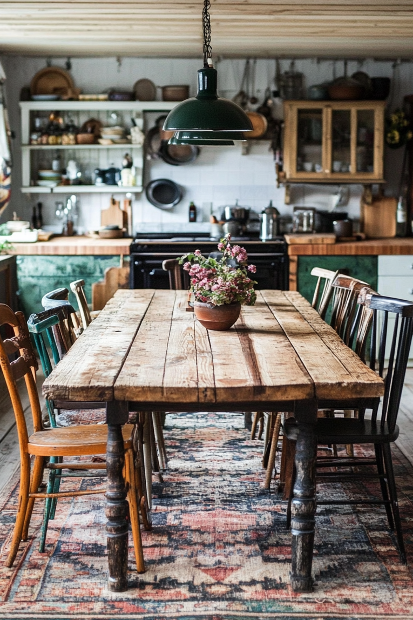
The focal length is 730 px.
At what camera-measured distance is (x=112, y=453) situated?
2601 mm

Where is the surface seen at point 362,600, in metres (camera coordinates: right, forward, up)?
(0.55, 2.59, -1.03)

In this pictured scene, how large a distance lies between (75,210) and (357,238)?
256 cm

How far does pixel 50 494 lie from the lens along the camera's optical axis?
2866mm

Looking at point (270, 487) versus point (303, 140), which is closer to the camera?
point (270, 487)

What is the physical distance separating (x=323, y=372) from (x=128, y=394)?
71cm

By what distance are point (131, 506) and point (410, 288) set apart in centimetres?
383

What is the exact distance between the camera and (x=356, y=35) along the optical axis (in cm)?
542

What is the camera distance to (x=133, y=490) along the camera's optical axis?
2.77 metres

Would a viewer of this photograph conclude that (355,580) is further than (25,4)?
No

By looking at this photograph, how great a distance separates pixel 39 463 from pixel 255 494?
1.08 m

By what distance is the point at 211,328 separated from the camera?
341cm

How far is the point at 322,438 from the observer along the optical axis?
2.86 m

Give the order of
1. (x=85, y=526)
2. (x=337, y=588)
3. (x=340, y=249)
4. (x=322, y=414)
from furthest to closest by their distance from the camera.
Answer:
(x=340, y=249), (x=322, y=414), (x=85, y=526), (x=337, y=588)

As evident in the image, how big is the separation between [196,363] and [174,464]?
1.24 metres

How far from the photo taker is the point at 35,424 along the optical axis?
301 centimetres

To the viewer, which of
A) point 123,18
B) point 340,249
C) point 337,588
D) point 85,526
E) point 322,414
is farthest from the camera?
point 340,249

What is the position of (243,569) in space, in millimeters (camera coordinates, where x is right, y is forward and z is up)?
(140, 2798, -992)

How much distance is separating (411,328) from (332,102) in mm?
3719

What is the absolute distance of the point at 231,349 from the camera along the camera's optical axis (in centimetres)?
304

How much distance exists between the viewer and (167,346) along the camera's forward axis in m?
3.09

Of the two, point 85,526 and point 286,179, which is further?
point 286,179

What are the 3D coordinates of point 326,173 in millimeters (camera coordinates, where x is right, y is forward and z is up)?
(1034, 6248, 1171)
